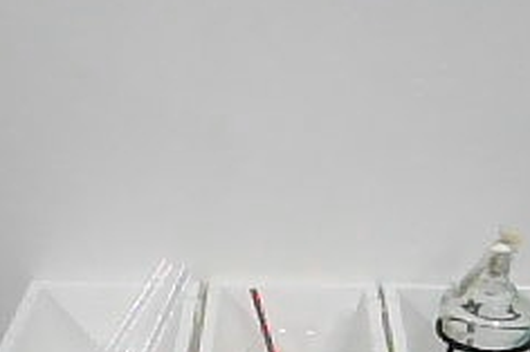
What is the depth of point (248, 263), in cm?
100.8
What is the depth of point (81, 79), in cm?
93.3
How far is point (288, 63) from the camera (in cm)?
93.0
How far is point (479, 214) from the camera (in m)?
0.982
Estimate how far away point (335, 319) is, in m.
1.012
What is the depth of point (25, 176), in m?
0.967
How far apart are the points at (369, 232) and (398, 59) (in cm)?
15.6
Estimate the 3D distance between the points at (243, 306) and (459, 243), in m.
0.202
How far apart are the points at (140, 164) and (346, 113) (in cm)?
18.5
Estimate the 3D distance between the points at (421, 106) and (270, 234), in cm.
17.4
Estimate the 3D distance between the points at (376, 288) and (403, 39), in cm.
22.3
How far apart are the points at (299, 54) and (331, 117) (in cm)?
6.1
